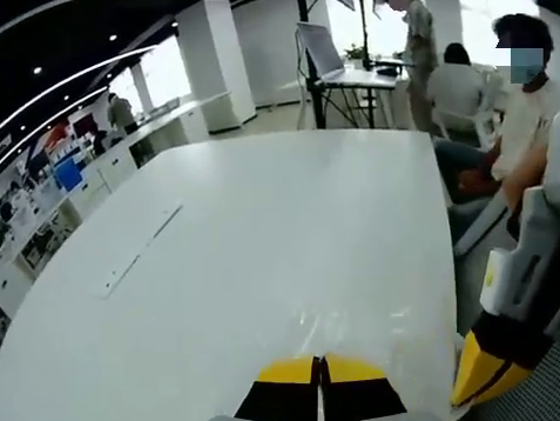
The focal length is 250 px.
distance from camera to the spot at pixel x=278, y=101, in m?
4.659
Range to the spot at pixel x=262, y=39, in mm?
3987
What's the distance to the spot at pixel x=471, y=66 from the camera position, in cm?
120.1
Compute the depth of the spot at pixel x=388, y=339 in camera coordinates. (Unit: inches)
8.6
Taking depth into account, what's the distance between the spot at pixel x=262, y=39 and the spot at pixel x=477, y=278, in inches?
201.0
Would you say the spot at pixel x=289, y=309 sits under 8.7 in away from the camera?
No
